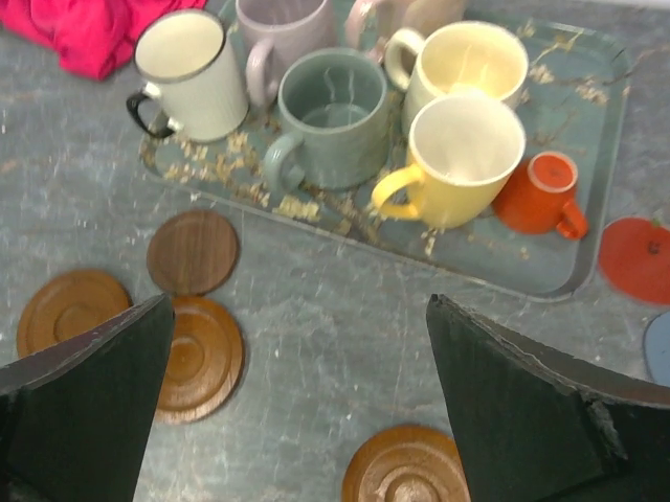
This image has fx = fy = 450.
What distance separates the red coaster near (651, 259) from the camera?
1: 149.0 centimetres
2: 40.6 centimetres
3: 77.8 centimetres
2
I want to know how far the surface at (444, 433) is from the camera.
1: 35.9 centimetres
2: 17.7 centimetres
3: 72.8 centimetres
1
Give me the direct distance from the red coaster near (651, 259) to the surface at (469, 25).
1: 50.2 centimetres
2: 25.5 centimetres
2
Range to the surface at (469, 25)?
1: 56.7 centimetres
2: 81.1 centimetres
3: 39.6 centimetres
3
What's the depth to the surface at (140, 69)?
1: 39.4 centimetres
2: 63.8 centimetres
1
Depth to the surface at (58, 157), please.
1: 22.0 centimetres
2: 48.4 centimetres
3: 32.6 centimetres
2
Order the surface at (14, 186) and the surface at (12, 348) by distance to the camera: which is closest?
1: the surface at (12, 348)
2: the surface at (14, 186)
1
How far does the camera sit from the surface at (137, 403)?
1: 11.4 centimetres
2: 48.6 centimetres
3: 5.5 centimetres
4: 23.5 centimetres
1
